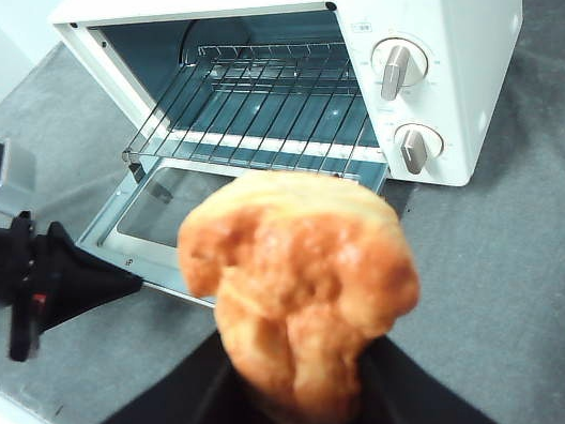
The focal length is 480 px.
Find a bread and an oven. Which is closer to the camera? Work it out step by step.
Bread: pixel (299, 293), depth: about 8.3 cm
Oven: pixel (436, 43), depth: about 28.3 cm
Comparison: 8.3 < 28.3
Closer to the camera: bread
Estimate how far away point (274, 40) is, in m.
0.594
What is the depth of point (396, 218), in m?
0.096
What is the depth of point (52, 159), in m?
0.690
